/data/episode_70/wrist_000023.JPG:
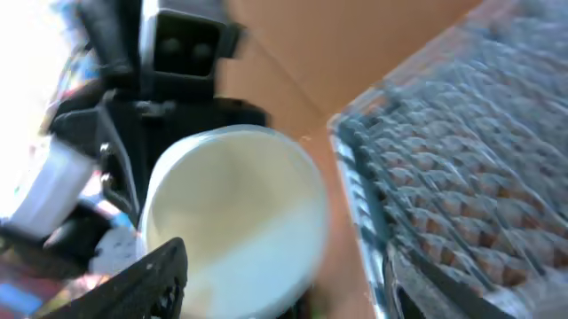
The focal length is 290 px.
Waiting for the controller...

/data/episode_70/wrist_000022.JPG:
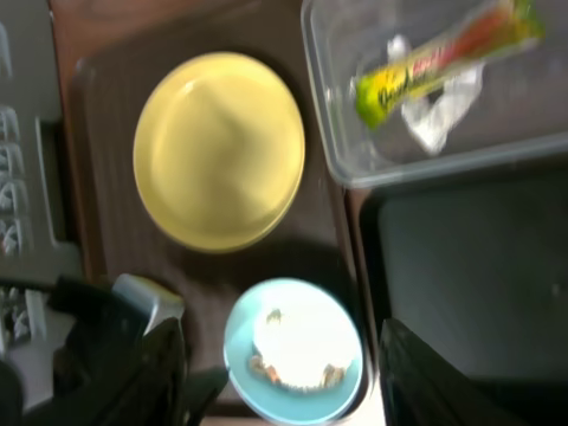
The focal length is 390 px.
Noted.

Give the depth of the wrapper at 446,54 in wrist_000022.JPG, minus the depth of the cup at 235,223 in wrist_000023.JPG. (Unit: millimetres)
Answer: 140 mm
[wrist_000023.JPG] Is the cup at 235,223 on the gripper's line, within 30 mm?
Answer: yes
